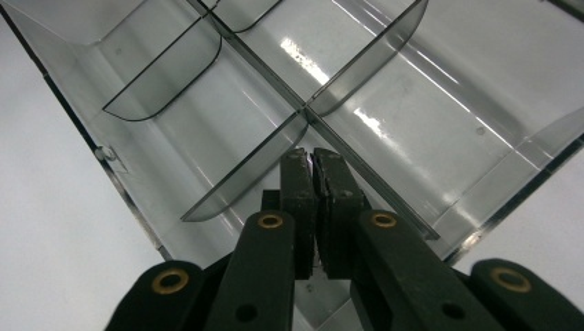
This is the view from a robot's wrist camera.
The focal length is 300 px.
Report the depth value at the point at (325,284). Roughly is fine.
Answer: 11 cm
Say which is more distant from the camera: the point at (562,197) or the point at (43,155).
Answer: The point at (43,155)
I'd like the distance from the camera to the point at (517,316). Roughly is fine.
Answer: 4 cm
Please tell me the depth of the point at (241,225) as seen from the camera. Roughly is fine.
Answer: 13 cm
How much distance separates the camera from the point at (208,137)? Roughly is fine.
Answer: 14 cm
How far into the scene is the point at (174,163), counting from the camera? Roughly is fine.
Answer: 14 cm
